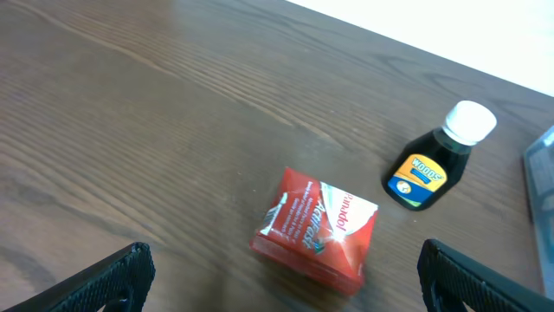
Q1. If the arm jogs its gripper a bit to the right in the camera image, does that move it toward or away from the dark bottle at (426, 172)?
(a) away from
(b) toward
A1. (b)

Q2. Suppose the image were accidentally flipped left-to-right. On which side of centre would the dark bottle at (426, 172) then be, left or right?
(a) left
(b) right
A2. (a)

